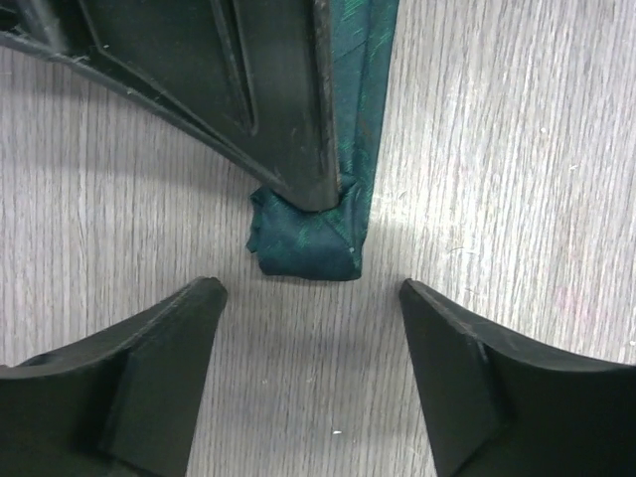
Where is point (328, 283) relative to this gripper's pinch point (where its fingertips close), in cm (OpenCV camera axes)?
(0.7, -0.1, 0.3)

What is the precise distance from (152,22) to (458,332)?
0.101m

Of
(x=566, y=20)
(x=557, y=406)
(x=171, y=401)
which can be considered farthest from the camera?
(x=566, y=20)

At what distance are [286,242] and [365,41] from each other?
0.077 m

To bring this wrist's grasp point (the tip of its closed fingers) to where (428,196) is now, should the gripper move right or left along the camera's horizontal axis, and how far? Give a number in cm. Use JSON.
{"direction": "right", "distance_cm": 4.5}

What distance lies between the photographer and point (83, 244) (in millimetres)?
150

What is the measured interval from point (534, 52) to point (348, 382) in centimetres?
14.5

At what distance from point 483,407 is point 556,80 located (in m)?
0.128

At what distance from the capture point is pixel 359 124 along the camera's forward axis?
0.465ft

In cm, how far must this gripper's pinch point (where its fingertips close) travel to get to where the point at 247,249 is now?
2.8

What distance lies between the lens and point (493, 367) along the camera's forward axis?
2.98 inches

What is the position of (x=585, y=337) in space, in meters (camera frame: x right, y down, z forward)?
(0.107, 0.039, 0.154)

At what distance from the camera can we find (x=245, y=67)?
0.095 meters

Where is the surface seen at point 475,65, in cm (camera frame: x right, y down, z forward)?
(5.9, -6.6, 14.5)

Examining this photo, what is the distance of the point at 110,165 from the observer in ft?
0.485

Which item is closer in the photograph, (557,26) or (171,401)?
(171,401)

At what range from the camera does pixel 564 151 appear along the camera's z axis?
14.8 centimetres

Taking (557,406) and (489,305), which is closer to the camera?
(557,406)

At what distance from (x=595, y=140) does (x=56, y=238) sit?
21.1 cm

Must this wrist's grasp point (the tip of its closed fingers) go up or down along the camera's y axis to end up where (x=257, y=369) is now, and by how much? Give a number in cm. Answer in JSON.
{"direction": "down", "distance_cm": 3.3}

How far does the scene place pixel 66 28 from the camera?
8.3 centimetres

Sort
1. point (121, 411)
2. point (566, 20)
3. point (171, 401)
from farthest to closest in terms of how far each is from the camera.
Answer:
1. point (566, 20)
2. point (171, 401)
3. point (121, 411)

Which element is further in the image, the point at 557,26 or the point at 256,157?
the point at 557,26

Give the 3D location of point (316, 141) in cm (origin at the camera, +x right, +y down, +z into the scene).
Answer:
(-0.1, -2.8, 10.9)

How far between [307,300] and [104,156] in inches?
3.74

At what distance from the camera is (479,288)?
0.152 meters

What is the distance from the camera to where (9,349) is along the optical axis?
154 mm
